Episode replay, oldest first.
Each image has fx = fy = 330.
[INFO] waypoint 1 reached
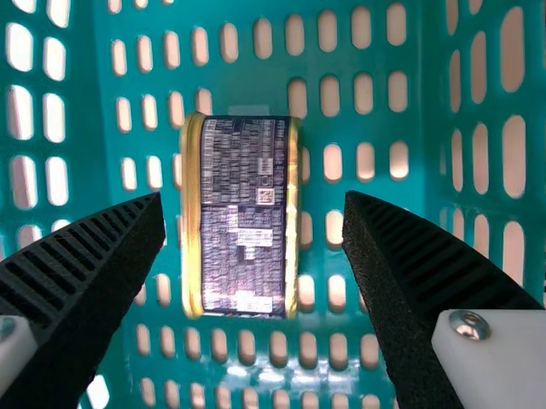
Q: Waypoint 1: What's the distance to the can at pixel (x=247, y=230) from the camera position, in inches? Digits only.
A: 5.7
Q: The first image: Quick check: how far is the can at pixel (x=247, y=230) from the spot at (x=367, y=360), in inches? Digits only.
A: 4.8
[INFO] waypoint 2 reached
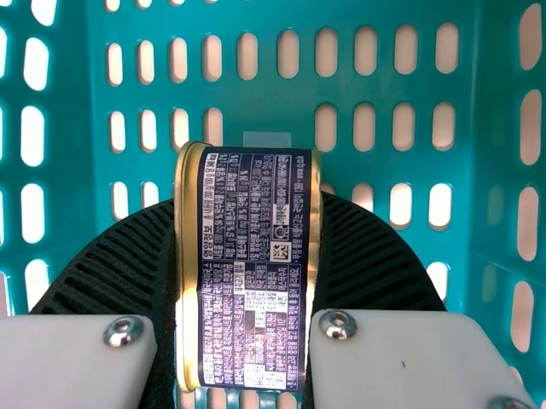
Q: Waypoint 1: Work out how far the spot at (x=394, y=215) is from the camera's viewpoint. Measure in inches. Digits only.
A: 4.5
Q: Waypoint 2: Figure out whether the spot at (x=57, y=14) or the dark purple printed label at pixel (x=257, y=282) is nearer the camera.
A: dark purple printed label at pixel (x=257, y=282)
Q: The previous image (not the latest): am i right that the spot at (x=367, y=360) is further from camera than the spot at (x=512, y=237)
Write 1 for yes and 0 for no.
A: 1
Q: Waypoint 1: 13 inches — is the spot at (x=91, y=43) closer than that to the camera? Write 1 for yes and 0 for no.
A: 1
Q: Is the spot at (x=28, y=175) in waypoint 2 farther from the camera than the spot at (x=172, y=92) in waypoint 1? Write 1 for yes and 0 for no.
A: 0
